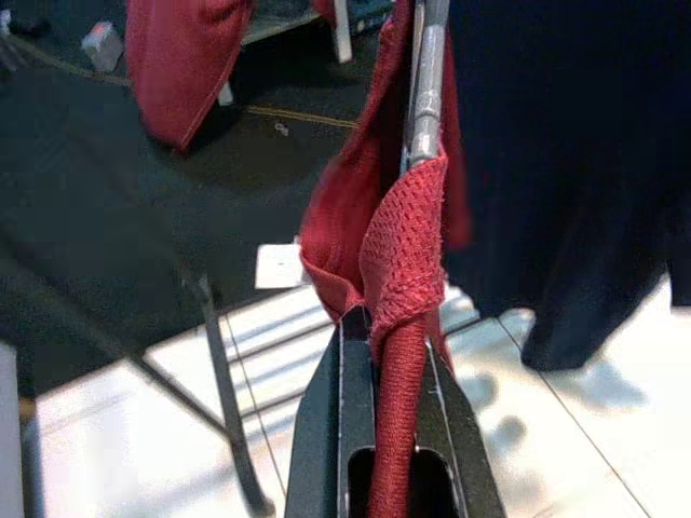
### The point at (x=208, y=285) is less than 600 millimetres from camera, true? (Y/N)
N.

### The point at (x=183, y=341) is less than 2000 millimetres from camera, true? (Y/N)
Y.

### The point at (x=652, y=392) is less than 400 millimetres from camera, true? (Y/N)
N.

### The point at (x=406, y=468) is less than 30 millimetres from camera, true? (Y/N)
N.

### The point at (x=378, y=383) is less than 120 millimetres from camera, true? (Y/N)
Y.

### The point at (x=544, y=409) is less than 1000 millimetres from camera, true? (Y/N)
Y.

